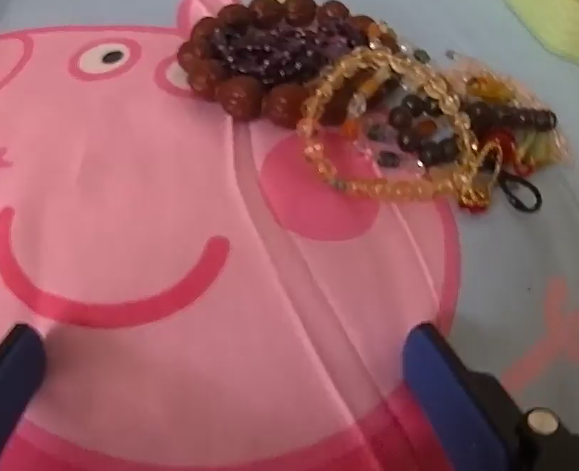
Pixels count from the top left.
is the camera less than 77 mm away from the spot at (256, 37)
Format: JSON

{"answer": false}

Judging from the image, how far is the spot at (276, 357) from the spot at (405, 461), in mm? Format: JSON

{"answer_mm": 45}

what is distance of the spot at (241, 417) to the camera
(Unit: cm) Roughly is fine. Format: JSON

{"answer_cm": 10}

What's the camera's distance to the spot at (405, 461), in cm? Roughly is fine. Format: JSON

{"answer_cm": 10}

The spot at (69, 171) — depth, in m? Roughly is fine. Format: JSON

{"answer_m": 0.14}

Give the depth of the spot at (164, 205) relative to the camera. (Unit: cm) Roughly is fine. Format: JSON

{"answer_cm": 13}

